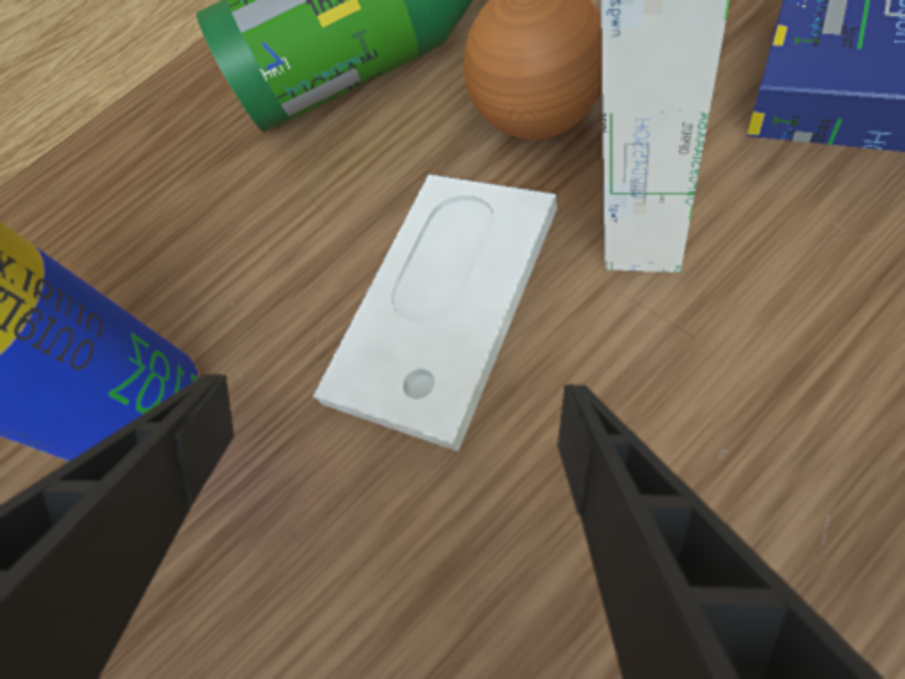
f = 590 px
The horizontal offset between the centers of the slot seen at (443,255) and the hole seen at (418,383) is 0.05 metres.
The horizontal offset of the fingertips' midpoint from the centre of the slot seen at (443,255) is 0.09 metres.
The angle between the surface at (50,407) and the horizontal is 90 degrees.
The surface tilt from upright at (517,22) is 66 degrees.
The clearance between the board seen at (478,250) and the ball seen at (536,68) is 0.02 metres.
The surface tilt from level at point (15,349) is 90 degrees.
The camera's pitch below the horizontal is 59 degrees.
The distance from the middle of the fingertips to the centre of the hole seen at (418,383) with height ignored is 0.04 metres.
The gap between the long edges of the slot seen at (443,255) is 0.03 metres.
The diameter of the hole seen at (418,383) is 0.01 metres.
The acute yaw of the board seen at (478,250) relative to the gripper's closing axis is 68 degrees.
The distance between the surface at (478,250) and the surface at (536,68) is 0.07 metres.
